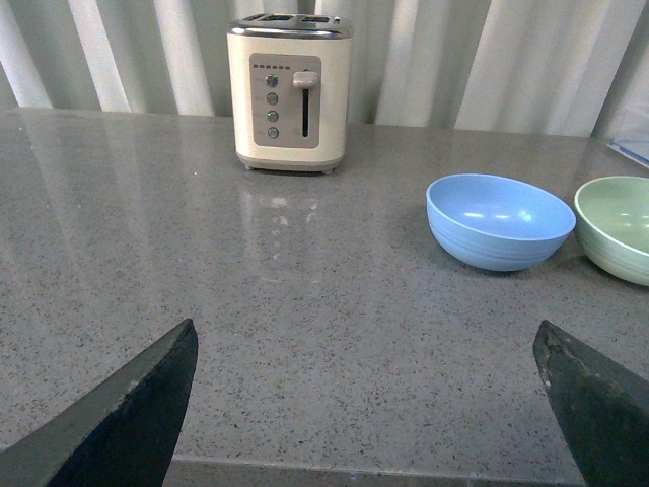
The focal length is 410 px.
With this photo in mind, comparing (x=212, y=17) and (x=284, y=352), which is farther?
(x=212, y=17)

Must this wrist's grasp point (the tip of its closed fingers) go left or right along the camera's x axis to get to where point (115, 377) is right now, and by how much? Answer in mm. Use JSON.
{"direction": "left", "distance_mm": 49}

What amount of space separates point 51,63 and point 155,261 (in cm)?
65.5

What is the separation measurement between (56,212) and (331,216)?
0.309 meters

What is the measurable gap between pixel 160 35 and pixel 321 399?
0.745 metres

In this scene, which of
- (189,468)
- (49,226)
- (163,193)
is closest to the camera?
(189,468)

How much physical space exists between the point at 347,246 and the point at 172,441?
0.332 m

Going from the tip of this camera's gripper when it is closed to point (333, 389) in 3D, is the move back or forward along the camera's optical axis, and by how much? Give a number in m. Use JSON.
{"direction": "forward", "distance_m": 0.164}

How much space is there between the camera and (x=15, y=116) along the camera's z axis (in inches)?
29.91

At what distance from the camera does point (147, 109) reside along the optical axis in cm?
81.4

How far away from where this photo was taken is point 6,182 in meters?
0.516

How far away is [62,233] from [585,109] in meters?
0.871

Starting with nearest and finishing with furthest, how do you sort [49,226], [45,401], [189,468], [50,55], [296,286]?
1. [189,468]
2. [45,401]
3. [296,286]
4. [49,226]
5. [50,55]

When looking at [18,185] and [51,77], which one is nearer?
[18,185]

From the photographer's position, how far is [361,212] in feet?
1.560

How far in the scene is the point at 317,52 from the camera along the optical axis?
0.463m

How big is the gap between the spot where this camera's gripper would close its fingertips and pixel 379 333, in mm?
215

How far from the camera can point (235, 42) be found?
467 mm

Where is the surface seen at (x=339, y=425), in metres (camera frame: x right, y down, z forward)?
(0.009, 0.106, 0.243)

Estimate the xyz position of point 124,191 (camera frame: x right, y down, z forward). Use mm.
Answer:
(-251, -73, 505)

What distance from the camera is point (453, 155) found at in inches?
26.09

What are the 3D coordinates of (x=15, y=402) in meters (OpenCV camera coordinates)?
(-0.191, 0.095, 0.249)

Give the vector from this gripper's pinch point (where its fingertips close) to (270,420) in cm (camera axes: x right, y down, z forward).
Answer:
(-4.2, 8.2, 14.3)

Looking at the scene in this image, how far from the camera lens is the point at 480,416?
0.826ft

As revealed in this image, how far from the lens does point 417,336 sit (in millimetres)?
308

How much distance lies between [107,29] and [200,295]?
0.631 meters

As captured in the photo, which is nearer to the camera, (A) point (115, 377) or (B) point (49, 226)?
(A) point (115, 377)
